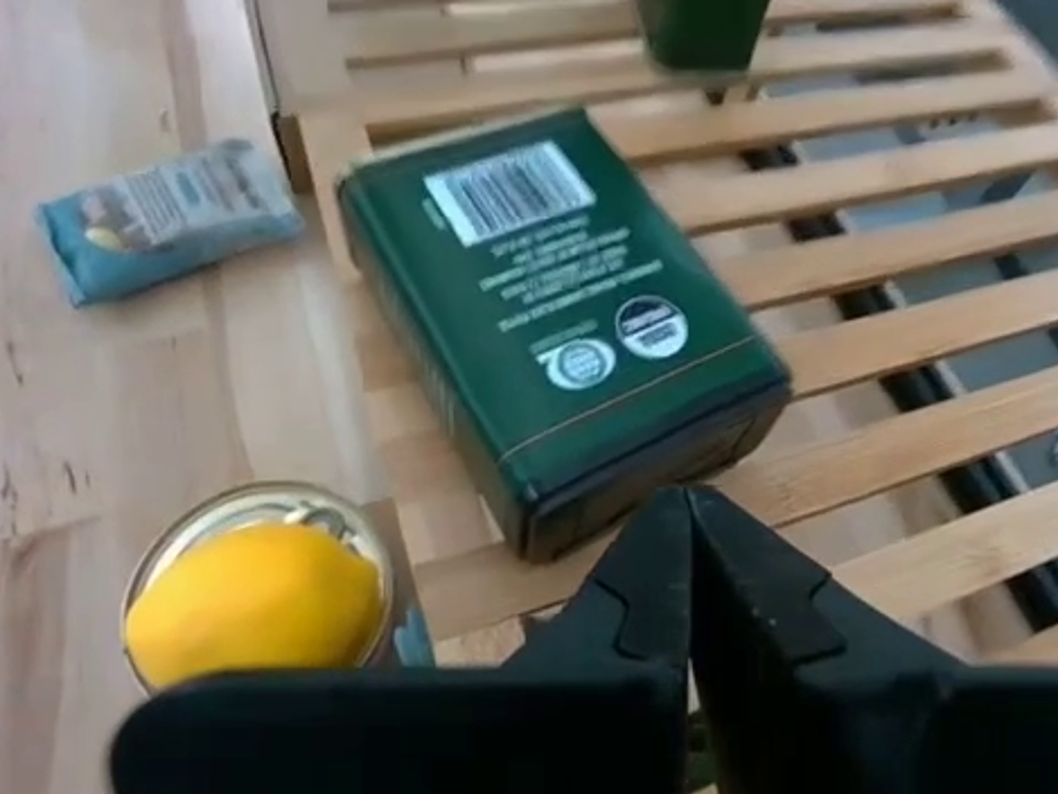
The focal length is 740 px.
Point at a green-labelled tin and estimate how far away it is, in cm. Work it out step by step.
Pixel: (723, 37)
Edge pixels: (644, 37), (759, 37)
Apparent span = 759 - 644 = 115 px
True span ≈ 3.5 cm
Distance from the camera = focal length × true span / apparent span = 740 × 3.5 / 115 = 22.5 cm
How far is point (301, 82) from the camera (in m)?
0.200
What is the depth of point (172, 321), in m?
0.348
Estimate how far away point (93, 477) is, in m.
0.306
